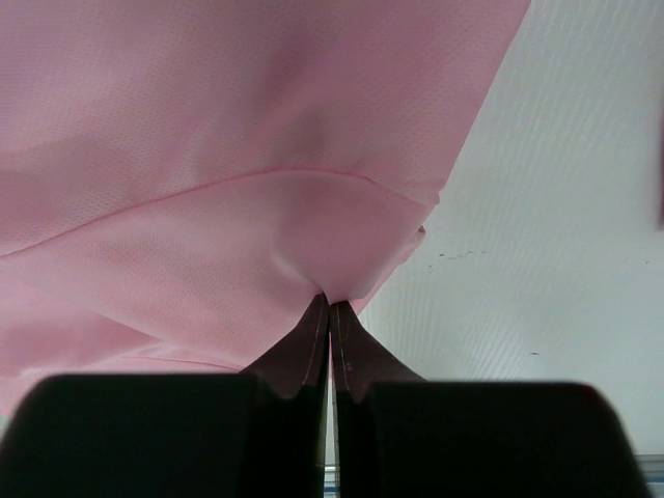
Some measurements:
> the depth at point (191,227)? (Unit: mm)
149 millimeters
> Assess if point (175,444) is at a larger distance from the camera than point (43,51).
no
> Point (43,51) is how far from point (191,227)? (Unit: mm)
66 millimeters
